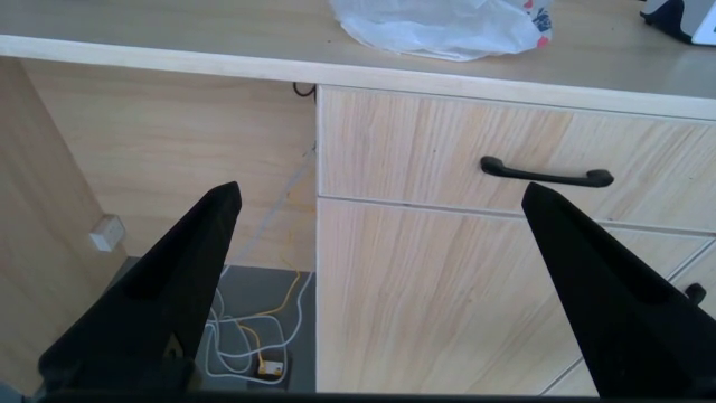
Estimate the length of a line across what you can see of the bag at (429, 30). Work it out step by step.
Actual size ≈ 18.4 cm
Edges: (346, 30), (550, 30)
Size in pixels = 550 − 346 = 204 px
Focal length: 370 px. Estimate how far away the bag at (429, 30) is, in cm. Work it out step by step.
Depth = focal length × actual size / size in pixels = 370 × 18.4 / 204 = 33.4 cm
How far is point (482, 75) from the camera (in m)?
0.313
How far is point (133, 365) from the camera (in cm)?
6.4
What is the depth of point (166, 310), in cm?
7.4
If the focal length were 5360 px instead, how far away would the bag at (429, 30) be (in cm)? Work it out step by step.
Depth = focal length × actual size / size in pixels = 5360 × 18.4 / 204 = 483.5 cm
